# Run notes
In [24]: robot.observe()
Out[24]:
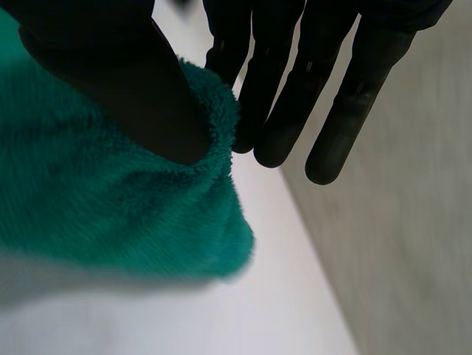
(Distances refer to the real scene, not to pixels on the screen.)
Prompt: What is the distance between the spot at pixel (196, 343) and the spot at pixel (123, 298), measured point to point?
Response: 0.073 meters

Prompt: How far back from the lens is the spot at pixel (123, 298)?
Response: 0.192 meters

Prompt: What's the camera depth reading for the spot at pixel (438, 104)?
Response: 0.519 meters

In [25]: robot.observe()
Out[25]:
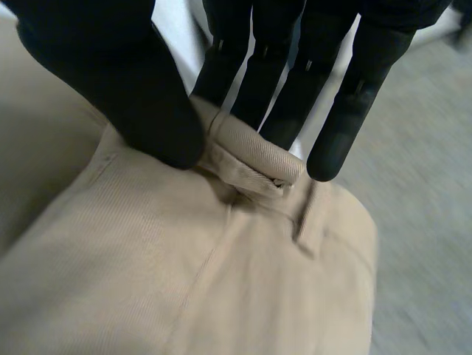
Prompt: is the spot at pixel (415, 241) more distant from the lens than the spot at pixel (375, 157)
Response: no

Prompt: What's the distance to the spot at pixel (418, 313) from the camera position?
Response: 0.532 meters

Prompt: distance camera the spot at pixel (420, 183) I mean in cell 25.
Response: 0.633 meters

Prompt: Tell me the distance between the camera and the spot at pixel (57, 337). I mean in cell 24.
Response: 0.151 meters

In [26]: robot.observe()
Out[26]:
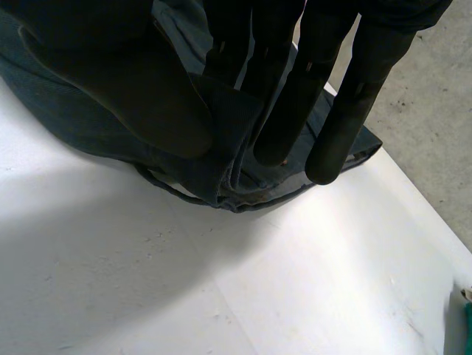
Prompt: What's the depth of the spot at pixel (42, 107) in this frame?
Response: 0.144 meters

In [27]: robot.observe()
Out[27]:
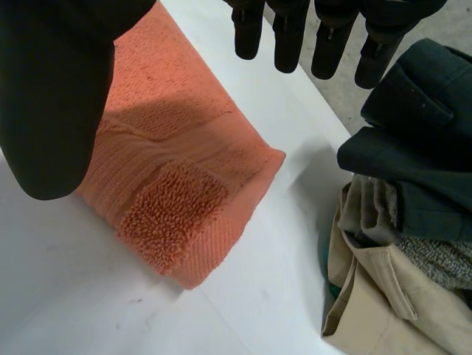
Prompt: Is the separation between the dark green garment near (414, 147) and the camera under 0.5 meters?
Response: yes

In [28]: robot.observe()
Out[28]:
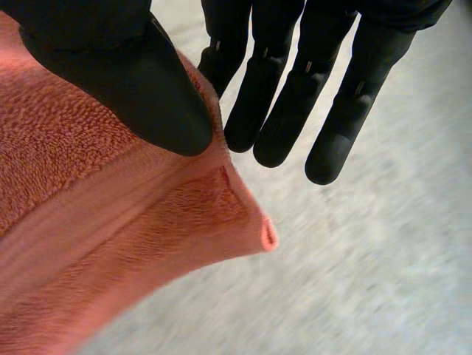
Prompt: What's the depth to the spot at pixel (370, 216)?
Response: 0.712 meters

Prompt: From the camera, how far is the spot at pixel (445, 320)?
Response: 0.725 meters

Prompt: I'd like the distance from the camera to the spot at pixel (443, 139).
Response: 0.865 meters

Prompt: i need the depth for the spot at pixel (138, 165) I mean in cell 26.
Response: 0.162 meters

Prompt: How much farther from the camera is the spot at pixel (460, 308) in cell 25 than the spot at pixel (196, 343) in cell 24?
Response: 0.282 meters

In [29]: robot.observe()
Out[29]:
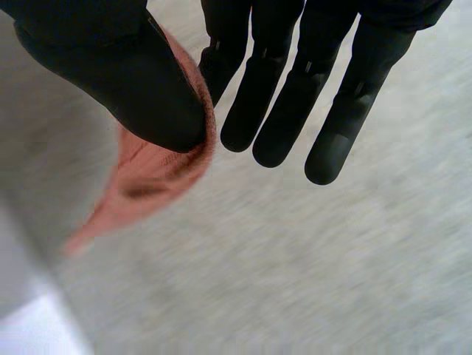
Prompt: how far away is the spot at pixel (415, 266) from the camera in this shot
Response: 0.544 meters

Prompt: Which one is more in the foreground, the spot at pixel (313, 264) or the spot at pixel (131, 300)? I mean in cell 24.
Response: the spot at pixel (131, 300)

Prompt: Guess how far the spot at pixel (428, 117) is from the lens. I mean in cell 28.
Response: 0.861 meters

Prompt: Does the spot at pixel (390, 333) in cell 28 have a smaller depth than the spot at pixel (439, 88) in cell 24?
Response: no

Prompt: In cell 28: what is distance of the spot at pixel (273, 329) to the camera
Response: 0.573 meters

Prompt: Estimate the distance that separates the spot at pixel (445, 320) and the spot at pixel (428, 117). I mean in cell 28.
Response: 0.553 meters

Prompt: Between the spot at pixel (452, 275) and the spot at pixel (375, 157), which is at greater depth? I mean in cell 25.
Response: the spot at pixel (375, 157)

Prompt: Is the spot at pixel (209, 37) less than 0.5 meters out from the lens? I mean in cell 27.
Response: yes

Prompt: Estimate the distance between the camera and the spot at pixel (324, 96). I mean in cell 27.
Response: 0.617 meters

